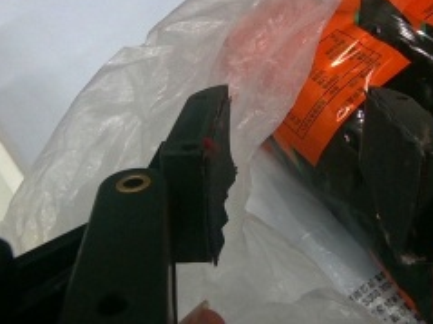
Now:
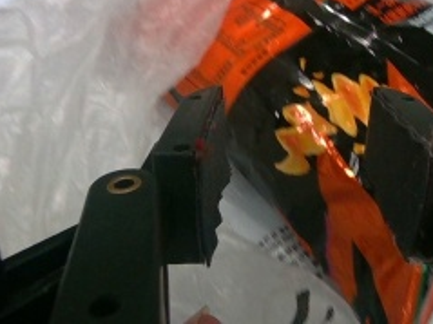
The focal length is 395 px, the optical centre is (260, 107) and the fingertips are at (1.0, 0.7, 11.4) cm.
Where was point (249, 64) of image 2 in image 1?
[343, 102]
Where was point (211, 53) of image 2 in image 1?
[304, 92]
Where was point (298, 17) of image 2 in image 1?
[393, 47]
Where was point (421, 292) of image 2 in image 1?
out of view
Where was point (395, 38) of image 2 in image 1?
out of view
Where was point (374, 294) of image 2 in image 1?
out of view
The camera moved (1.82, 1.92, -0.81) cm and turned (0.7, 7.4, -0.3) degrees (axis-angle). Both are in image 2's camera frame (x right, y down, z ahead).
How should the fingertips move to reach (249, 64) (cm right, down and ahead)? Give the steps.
In image 1: (343, 102)
Lens distortion: small
Corrected for the turn = (343, 102) rotated by (-0.7, -7.4, 0.3) degrees = (291, 107)
Parallax in y = 107 - 64 = 43 px
Pixels from centre = 107 - 107 = 0 px
Depth = (focal length * move down - pixels from centre * move ahead) / parallax = (395 * 1.92 - 0 * (-0.81)) / 43 = (758.4 - 0) / 43 = 758.4 / 43 = 17.6 cm
Right of the camera = (x - centre x) * depth / focal length = (249 - 260) * 17.6 / 395 = -0.5 cm
Down from the camera = (y - centre y) * depth / focal length = (64 - 107) * 17.6 / 395 = -1.9 cm
Offset = (right, down, depth) - fingertips = (-0.5, -1.9, 17.6) - (1.0, 0.7, 11.4) = (-1.5, -2.6, 6.2) cm
Between the fingers? no
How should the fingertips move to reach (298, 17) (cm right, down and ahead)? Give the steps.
In image 1: (393, 47)
Lens distortion: small
Corrected for the turn = (393, 47) rotated by (-0.7, -7.4, 0.3) degrees = (338, 54)
Parallax in x = 338 - 298 = 40 px
Pixels from centre = 338 - 260 = 78 px
Depth = (focal length * move right - pixels from centre * move ahead) / parallax = (395 * 1.82 - 78 * (-0.81)) / 40 = (718.9 - (-63.18)) / 40 = 782.08 / 40 = 19.6 cm
Right of the camera = (x - centre x) * depth / focal length = (298 - 260) * 19.6 / 395 = 1.9 cm
Down from the camera = (y - centre y) * depth / focal length = (17 - 107) * 19.6 / 395 = -4.5 cm
Offset = (right, down, depth) - fingertips = (1.9, -4.5, 19.6) - (1.0, 0.7, 11.4) = (0.9, -5.2, 8.2) cm
Between the fingers? no
